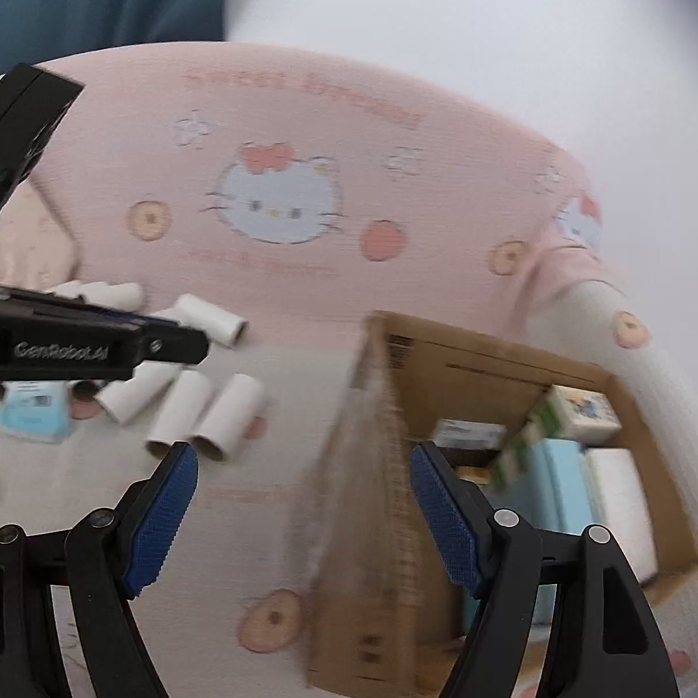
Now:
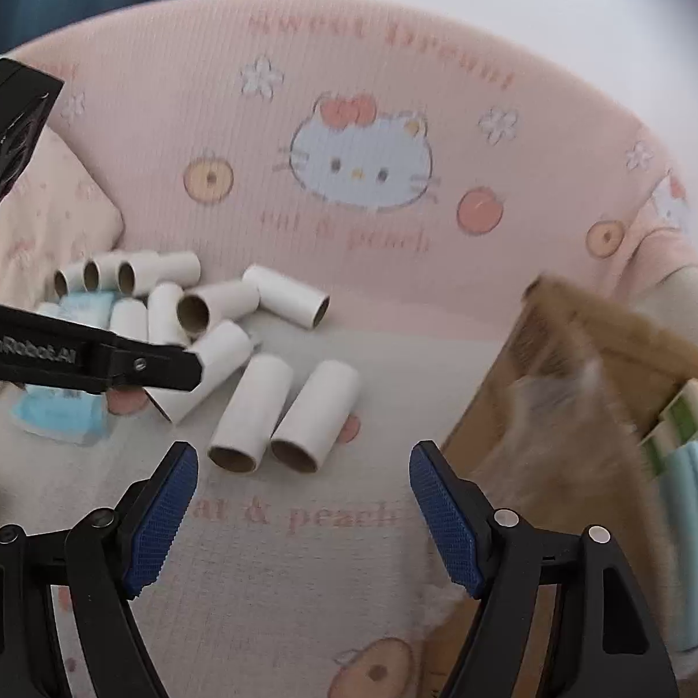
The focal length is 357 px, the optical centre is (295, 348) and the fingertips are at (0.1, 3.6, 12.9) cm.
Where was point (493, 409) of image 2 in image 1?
[356, 414]
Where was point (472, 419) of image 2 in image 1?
[344, 422]
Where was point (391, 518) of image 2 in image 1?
[284, 497]
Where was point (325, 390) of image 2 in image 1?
[234, 397]
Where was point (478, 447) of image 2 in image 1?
[348, 445]
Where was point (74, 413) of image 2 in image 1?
[44, 418]
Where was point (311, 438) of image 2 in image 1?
[222, 435]
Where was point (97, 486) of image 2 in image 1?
[64, 477]
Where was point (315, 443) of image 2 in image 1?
[224, 438]
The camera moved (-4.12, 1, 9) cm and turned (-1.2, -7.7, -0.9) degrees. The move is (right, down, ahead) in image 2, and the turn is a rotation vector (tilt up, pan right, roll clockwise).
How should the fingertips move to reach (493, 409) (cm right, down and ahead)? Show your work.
Match in image 1: (356, 414)
Lens distortion: too large to triangulate
Depth by eye: about 18.0 cm
Right of the camera: about 11.4 cm
Down from the camera: about 3.5 cm
Offset = (right, down, depth) - fingertips = (11.4, 3.5, 18.0) - (0.1, 3.6, 12.9) = (11.3, -0.1, 5.1) cm
Between the fingers? no
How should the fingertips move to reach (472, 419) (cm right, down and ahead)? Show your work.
Match in image 1: (344, 422)
Lens distortion: too large to triangulate
Depth by eye: about 21.0 cm
Right of the camera: about 11.6 cm
Down from the camera: about 4.7 cm
Offset = (right, down, depth) - fingertips = (11.6, 4.7, 21.0) - (0.1, 3.6, 12.9) = (11.5, 1.1, 8.1) cm
Between the fingers? no
